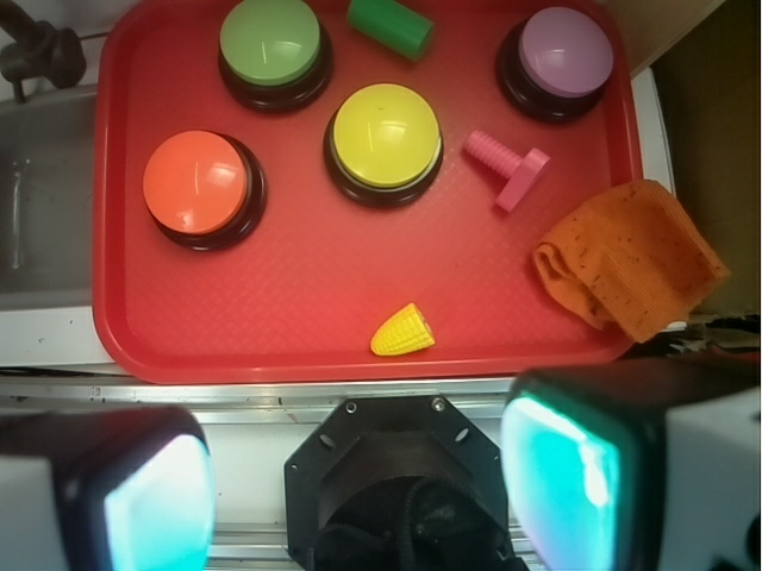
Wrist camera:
**Question:** Could a parallel gripper set to 70 millimetres close around the cloth? Answer in JSON.
**Answer:** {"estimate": false}

**Question:** Distance of the cloth from the lens (mm)? Answer in JSON.
**Answer:** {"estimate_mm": 262}

